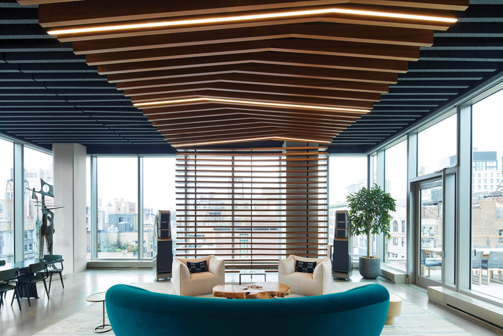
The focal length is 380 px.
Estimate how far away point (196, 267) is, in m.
7.24
